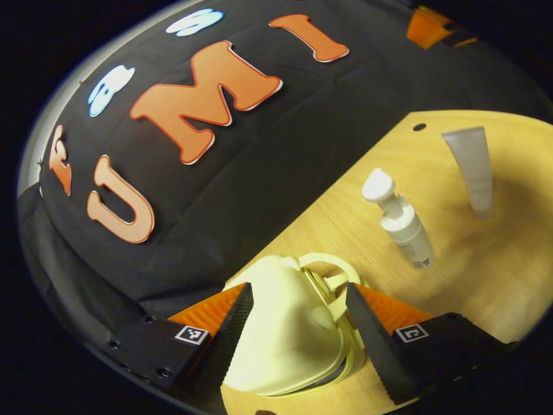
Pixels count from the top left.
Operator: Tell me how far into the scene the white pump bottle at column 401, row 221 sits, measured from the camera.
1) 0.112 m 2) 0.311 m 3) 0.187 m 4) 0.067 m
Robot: 3
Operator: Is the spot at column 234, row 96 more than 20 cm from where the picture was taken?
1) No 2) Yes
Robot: 2
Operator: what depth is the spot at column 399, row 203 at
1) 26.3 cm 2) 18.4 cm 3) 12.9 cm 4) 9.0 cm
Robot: 2
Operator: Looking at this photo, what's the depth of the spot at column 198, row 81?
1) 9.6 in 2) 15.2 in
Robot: 2
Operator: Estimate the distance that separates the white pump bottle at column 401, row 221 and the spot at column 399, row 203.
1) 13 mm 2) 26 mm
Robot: 2
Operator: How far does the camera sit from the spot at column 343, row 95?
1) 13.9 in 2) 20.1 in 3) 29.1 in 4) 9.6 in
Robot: 2
